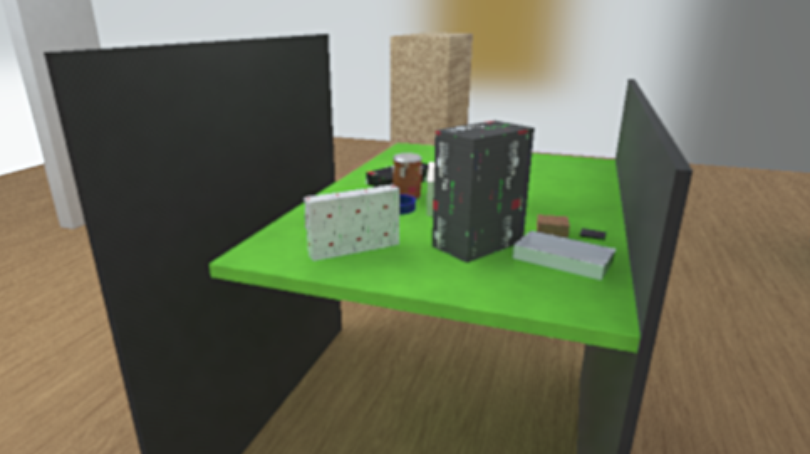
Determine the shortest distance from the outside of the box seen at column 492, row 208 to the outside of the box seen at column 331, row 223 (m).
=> 0.068
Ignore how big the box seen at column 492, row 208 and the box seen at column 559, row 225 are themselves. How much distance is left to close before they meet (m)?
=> 0.051
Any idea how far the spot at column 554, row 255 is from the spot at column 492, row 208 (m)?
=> 0.146
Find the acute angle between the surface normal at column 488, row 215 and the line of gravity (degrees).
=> 90
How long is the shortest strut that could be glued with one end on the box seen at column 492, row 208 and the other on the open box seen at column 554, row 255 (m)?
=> 0.012
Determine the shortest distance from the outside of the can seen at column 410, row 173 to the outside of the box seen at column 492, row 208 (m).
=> 0.244
